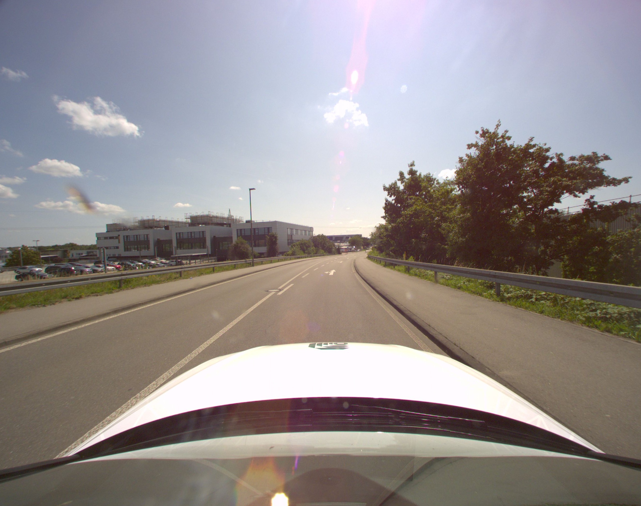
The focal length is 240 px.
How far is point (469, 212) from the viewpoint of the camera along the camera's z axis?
11584 mm

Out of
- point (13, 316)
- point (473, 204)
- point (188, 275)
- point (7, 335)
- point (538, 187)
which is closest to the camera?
point (7, 335)

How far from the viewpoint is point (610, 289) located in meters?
3.86

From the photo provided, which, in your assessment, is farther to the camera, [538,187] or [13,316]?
[538,187]

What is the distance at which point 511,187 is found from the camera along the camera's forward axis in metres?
9.77

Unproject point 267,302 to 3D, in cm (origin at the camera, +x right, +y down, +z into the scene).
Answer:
(-174, 154, 729)

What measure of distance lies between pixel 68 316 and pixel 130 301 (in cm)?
178

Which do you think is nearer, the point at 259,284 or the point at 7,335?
the point at 7,335

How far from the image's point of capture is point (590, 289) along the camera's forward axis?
4.19 meters

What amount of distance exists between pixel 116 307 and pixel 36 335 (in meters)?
2.03

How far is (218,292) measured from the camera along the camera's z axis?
932cm

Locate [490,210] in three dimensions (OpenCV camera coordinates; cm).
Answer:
(754, -187, 1092)

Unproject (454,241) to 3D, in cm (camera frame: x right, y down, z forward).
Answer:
(679, -51, 1259)

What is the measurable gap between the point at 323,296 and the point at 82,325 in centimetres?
601

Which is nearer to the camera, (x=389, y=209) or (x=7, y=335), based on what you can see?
(x=7, y=335)

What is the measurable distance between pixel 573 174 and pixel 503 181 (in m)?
2.08

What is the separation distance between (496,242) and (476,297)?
17.6 ft

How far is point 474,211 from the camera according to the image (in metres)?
12.1

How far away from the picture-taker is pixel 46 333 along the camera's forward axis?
4611 mm

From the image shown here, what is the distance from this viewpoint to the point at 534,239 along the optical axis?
10833mm

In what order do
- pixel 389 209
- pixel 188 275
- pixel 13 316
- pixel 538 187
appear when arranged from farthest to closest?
pixel 389 209, pixel 188 275, pixel 538 187, pixel 13 316

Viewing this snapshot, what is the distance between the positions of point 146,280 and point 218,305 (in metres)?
7.34

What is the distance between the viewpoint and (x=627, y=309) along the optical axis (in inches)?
158
